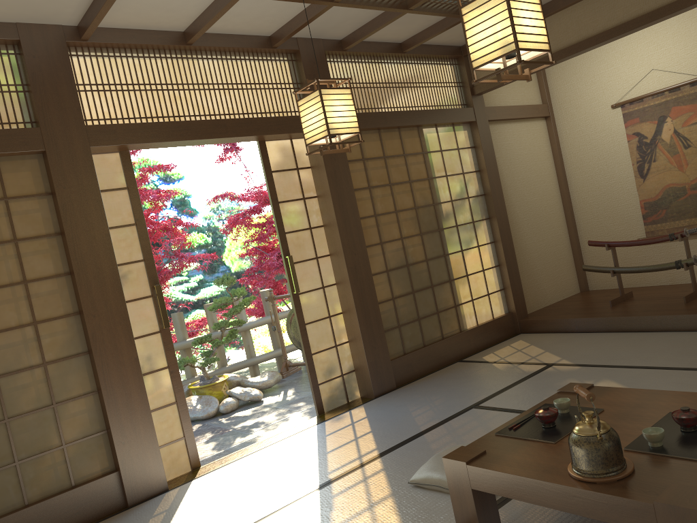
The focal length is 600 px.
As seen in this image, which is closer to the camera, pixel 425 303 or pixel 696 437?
pixel 696 437

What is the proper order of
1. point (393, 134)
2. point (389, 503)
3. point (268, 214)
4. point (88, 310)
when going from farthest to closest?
point (268, 214)
point (393, 134)
point (88, 310)
point (389, 503)

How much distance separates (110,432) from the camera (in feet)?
12.1

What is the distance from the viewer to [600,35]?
200 inches

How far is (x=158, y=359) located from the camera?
4.10 metres

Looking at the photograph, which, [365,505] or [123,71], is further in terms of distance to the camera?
[123,71]

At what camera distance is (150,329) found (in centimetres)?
409

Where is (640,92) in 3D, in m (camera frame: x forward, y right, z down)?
(6.26, 3.02, -1.75)

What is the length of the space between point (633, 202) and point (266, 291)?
172 inches

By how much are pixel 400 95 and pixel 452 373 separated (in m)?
2.58

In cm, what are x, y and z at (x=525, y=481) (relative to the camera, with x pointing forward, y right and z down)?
(219, 64, 80)

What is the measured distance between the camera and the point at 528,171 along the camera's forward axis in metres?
6.74

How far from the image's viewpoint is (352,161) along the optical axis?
5.20 meters

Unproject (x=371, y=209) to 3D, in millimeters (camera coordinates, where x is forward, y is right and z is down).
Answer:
(5281, 205, -456)

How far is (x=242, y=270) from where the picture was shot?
36.7 feet

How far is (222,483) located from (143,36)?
2.97 meters

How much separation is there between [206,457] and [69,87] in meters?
2.85

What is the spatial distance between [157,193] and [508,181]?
13.7 ft

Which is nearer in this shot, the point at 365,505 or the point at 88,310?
the point at 365,505

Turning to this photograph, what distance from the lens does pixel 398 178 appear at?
5.52 m

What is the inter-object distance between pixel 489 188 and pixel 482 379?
7.25 feet

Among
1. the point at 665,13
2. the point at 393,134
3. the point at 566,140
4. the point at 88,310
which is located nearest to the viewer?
the point at 88,310

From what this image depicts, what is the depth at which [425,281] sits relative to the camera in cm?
559
